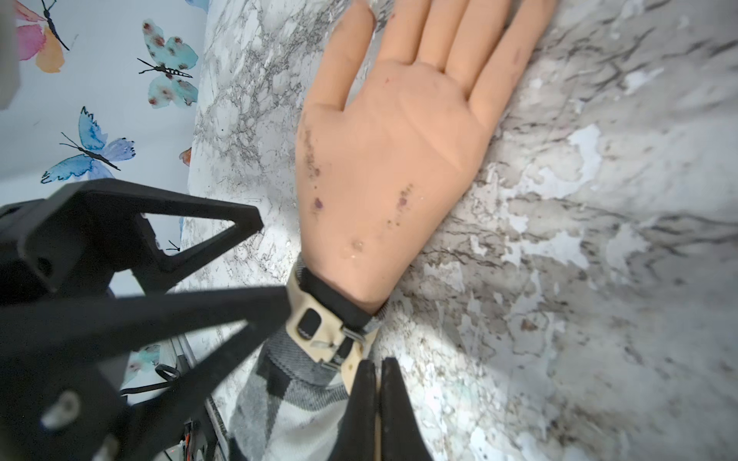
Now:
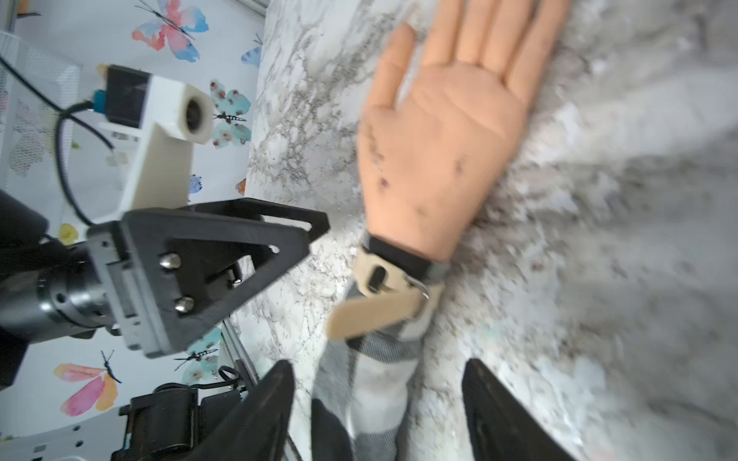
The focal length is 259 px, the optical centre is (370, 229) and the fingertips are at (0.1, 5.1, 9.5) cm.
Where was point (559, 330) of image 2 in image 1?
[549, 408]
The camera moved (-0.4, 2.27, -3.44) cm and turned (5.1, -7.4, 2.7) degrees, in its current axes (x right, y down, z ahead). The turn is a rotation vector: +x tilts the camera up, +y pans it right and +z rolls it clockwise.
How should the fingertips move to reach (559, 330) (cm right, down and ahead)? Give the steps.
In image 1: (549, 408)
Lens distortion: small
Corrected for the turn = (549, 408) rotated by (-5.1, 7.4, -2.7) degrees = (631, 457)
Disparity in y = 457 - 330 = 127 px
Pixels from centre = 457 - 229 = 228 px
Depth = (focal length × move down - pixels from centre × move ahead) / disparity = (259 × 2.27 - 228 × (-3.44)) / 127 = (587.93 - (-784.32)) / 127 = 1372.25 / 127 = 10.8 cm
Right of the camera ≈ 7.9 cm
Down from the camera ≈ 4.0 cm
From the fingertips = (right, down, depth) - fingertips = (7.9, 4.0, 10.8) - (0.1, 5.1, 9.5) = (7.8, -1.1, 1.3) cm
Between the fingers? no
